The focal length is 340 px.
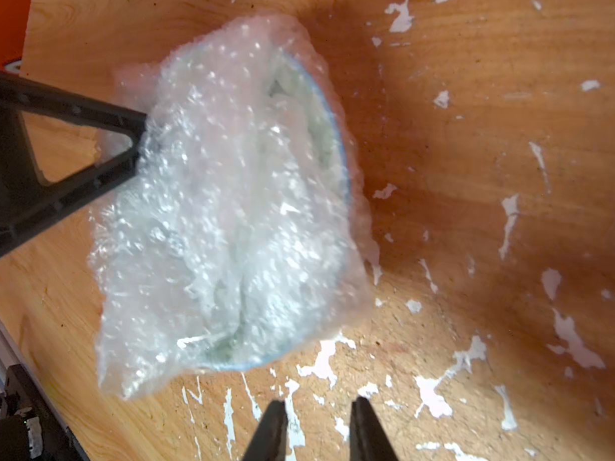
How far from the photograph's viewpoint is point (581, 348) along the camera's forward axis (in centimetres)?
11.2

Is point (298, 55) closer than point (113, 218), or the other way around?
point (298, 55)

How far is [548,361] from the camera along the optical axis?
118mm

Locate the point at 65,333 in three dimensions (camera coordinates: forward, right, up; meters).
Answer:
(0.357, -0.249, -0.099)

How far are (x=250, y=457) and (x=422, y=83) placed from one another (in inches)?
5.84

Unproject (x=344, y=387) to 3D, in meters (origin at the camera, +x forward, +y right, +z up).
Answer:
(0.164, 0.018, -0.072)

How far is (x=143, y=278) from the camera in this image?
155 mm

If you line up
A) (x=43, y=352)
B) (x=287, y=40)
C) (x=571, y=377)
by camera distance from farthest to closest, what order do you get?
(x=43, y=352) → (x=287, y=40) → (x=571, y=377)

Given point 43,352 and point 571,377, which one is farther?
point 43,352

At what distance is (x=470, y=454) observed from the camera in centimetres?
13.0

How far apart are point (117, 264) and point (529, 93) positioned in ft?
0.623

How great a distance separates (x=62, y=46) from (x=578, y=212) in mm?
530

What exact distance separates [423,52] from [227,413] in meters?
0.218

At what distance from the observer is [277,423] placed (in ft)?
0.274

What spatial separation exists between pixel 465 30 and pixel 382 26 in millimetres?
42

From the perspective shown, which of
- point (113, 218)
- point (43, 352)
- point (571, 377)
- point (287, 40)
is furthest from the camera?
point (43, 352)

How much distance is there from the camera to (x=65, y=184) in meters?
0.149

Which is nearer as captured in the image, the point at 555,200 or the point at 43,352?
the point at 555,200

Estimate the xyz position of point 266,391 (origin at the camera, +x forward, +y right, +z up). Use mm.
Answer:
(193, -23, -86)

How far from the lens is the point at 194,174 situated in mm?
145

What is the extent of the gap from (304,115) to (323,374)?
11.8 centimetres

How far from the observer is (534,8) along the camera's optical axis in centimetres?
12.7

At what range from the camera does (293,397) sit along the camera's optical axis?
0.596ft
